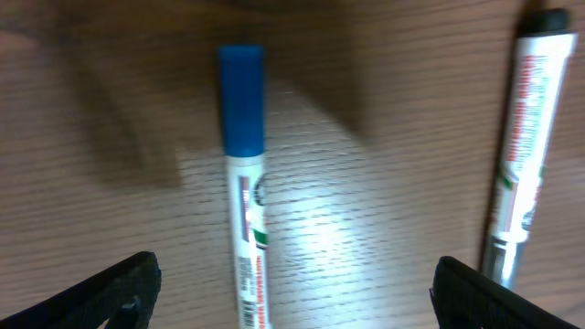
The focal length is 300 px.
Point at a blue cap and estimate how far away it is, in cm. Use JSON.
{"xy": [240, 58], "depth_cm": 10.1}
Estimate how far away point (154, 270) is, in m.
0.094
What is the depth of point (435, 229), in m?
0.154
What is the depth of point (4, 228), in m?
0.126
